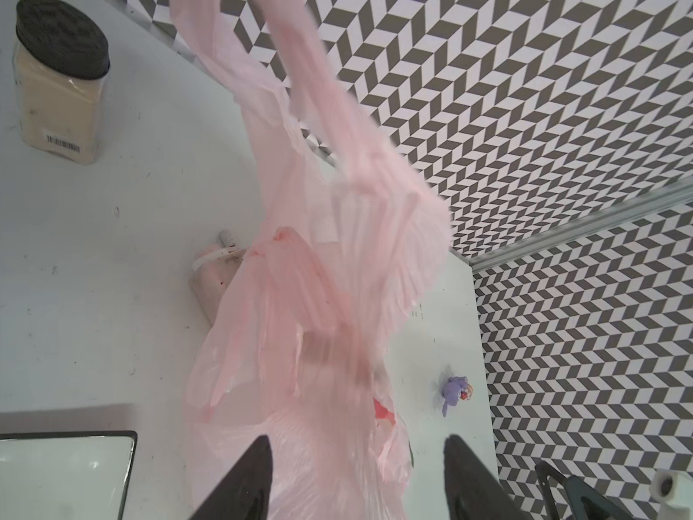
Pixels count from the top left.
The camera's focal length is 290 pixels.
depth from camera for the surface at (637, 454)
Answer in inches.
19 in
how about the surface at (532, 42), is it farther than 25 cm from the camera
yep
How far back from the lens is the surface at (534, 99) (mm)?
439 mm
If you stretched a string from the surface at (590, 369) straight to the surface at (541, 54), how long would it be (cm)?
57 cm
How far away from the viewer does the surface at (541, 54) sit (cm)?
39 cm
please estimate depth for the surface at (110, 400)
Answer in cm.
23 cm
